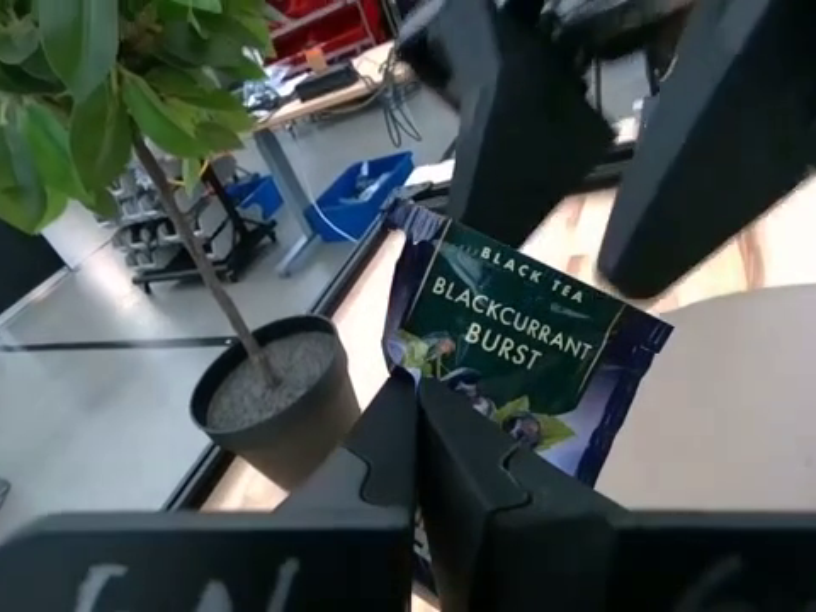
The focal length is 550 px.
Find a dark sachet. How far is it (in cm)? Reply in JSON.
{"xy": [536, 342], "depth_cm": 11.3}
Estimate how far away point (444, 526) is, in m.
0.079
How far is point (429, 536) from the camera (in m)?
0.089
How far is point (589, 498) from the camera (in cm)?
6.1
